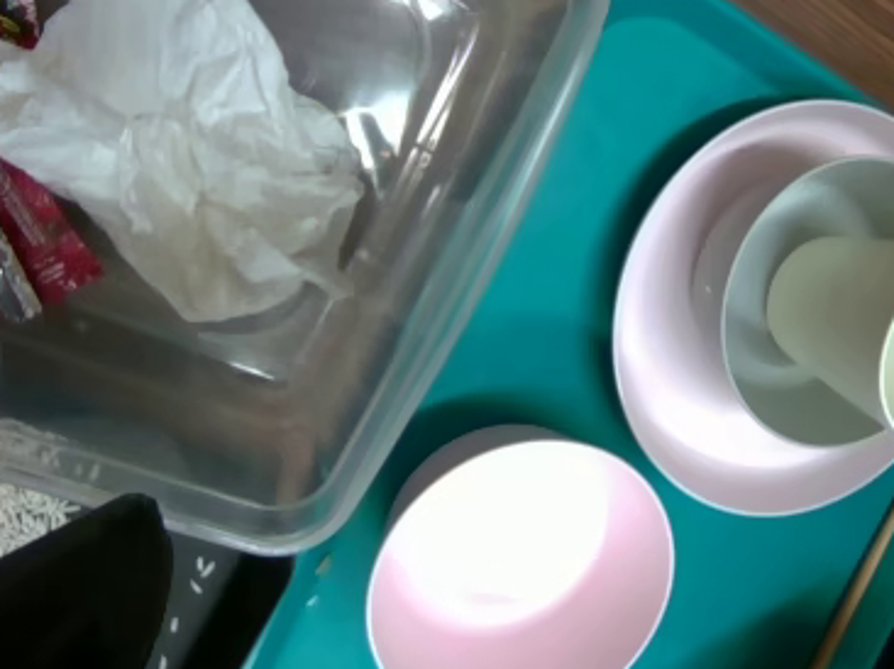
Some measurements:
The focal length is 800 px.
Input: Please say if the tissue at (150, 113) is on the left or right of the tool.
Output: left
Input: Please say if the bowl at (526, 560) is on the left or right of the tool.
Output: left
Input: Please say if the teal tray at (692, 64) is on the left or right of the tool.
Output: right
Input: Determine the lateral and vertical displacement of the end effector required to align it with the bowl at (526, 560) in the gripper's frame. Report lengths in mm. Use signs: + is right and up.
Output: -11, -191
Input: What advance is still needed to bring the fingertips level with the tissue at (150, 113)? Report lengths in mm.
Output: 164
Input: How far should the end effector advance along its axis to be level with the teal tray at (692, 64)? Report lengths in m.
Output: 0.264
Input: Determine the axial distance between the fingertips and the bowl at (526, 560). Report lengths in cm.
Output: 17.5
